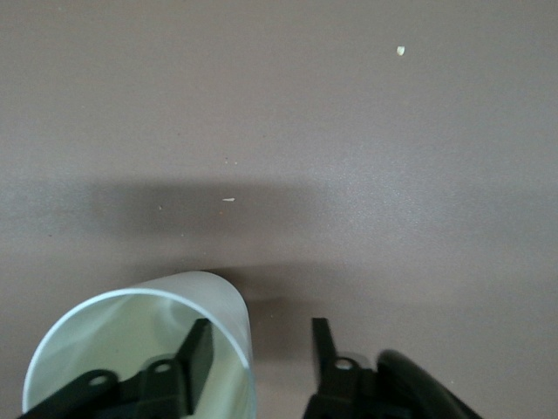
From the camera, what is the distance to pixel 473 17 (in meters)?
0.185

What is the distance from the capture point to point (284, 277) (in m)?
0.188

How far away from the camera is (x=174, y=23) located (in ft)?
0.611

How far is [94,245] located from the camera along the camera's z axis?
0.619ft

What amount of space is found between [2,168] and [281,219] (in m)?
0.160

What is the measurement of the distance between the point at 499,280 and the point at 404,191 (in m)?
0.073

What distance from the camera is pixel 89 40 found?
0.187m

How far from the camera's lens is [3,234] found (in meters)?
0.189

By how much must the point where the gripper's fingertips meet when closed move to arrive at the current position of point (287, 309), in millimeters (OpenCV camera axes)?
(14, -5, 25)

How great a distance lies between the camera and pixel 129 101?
18.7cm

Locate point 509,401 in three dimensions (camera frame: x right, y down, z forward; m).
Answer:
(0.129, 0.108, 0.189)

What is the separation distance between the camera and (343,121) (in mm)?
187

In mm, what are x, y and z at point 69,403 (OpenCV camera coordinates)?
(-61, 55, 96)

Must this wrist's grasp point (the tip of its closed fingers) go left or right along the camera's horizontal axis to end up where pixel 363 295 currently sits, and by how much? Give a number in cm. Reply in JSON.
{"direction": "right", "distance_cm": 5.7}

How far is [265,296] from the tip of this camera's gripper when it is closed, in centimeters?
2.8

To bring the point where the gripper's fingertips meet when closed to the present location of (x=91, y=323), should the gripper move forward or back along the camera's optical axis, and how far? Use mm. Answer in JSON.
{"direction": "back", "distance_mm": 31}

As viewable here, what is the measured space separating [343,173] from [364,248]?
43 millimetres

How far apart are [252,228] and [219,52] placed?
9.9 cm

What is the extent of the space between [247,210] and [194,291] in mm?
69

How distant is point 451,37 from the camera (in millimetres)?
185

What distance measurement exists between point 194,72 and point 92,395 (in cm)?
15.9

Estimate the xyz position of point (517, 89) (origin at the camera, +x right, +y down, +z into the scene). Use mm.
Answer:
(132, -68, 186)
